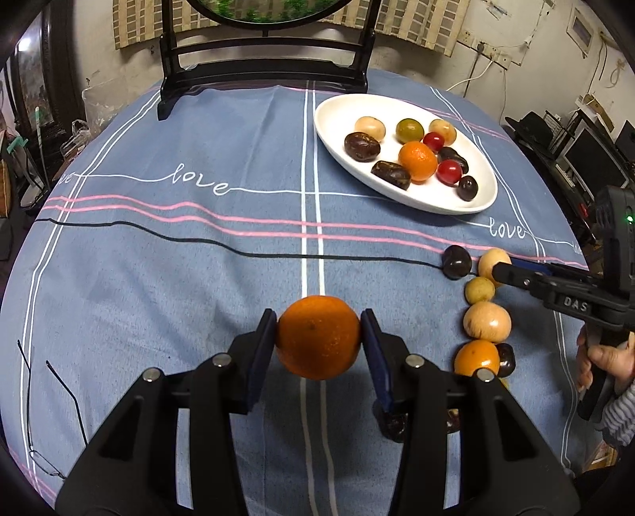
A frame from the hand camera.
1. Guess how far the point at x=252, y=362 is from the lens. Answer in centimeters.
I'd estimate 7.9 centimeters.
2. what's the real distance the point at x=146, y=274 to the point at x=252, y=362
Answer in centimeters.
Around 14.0 centimeters, point to point.
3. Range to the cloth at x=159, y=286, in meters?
Estimated at 0.157 meters.
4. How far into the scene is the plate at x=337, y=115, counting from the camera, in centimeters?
Roughly 29.7 centimeters.
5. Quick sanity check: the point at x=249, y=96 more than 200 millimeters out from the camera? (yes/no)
yes
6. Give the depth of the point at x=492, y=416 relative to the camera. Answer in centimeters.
4.5 centimeters or so.
